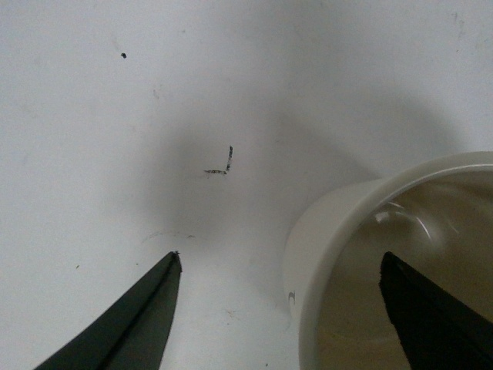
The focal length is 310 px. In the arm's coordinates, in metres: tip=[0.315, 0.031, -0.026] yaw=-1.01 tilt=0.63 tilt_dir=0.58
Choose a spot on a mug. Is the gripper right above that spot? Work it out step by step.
Mug: pixel (331, 255)
Spot straight below the gripper: (263, 242)
Error right in the picture: about 0.014 m
Error up in the picture: about 0.002 m
Picture right, in the arm's axes = (cos(yaw), sin(yaw)) = (cos(-1.01), sin(-1.01)) = (0.532, -0.847)
Picture up, in the arm's axes = (-sin(yaw), cos(yaw)) = (0.847, 0.532)
Move = error right * picture right + error up * picture up = 0.014 * (0.532, -0.847) + 0.002 * (0.847, 0.532) = (0.009, -0.011) m
New position = tip + move = (0.315, 0.031) + (0.009, -0.011) = (0.324, 0.020) m
Length of the move = sqrt(0.009^2 + (-0.011)^2) = 0.014 m
Lined up (within 0.02 m)? 0.014 < 0.02, so yes
